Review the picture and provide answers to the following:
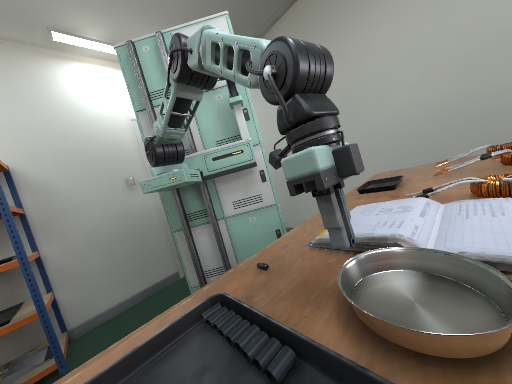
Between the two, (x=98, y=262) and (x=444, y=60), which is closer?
(x=444, y=60)

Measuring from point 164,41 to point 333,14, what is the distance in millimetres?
1864

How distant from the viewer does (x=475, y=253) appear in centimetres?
25.1

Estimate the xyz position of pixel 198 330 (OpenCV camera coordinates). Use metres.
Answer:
(-0.083, 0.201, 0.270)

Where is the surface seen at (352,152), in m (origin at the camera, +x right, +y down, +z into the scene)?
(0.108, -0.044, 0.208)

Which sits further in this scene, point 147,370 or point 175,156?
point 175,156

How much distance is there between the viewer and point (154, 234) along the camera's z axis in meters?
2.209

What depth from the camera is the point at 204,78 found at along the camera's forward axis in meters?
0.452

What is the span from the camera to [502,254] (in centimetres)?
23.5

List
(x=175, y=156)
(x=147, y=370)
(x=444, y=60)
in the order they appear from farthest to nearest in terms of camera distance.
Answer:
(x=444, y=60), (x=175, y=156), (x=147, y=370)

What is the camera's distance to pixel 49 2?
1452 millimetres

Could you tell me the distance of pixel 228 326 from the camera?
0.243 meters

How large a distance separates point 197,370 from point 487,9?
236.7cm

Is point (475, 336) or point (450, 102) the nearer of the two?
point (475, 336)

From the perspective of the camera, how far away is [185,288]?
2.035 m

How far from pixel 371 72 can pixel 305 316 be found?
7.229 ft

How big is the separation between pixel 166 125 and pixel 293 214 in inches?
94.02

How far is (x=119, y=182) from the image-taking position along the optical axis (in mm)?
2048

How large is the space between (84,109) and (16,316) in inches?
72.37

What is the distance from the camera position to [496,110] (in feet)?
4.273

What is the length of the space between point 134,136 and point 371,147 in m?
2.636

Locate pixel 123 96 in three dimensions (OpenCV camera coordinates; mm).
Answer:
(-1560, -1124, 2189)

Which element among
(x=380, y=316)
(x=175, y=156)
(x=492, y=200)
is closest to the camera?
(x=380, y=316)
